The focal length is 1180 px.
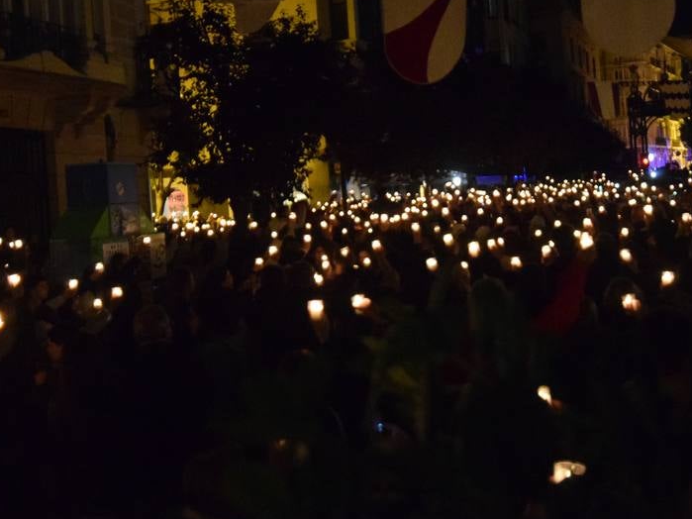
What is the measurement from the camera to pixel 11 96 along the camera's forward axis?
67.2ft

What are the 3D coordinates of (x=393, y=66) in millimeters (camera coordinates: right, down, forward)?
(494, -2002, 12194)

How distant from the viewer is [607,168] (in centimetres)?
7066

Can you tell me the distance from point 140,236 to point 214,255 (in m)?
3.43

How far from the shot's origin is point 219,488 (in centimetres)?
336

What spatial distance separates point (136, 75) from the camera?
25.2 metres

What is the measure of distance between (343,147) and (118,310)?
24786 millimetres

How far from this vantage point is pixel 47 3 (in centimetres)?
2196

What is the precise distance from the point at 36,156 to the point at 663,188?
14454mm

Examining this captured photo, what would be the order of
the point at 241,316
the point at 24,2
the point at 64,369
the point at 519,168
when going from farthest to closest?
the point at 519,168
the point at 24,2
the point at 241,316
the point at 64,369

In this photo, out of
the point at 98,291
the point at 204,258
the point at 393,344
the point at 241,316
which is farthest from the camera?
the point at 204,258

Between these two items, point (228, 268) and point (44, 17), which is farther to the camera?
point (44, 17)

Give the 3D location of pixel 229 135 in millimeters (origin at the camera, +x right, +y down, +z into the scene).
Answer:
(-2512, -2679, 25451)

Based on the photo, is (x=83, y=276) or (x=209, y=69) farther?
(x=209, y=69)

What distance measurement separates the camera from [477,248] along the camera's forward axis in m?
10.3

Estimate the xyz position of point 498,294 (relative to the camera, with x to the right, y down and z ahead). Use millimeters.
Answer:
(389, 89, 3001)

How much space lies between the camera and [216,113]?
25411 millimetres

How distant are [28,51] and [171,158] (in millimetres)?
7137

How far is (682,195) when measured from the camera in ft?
71.8

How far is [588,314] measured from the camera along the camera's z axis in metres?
6.38

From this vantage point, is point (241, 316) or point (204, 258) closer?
point (241, 316)

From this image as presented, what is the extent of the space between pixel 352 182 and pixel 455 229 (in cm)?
2678

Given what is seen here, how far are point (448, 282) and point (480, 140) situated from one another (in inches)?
1449
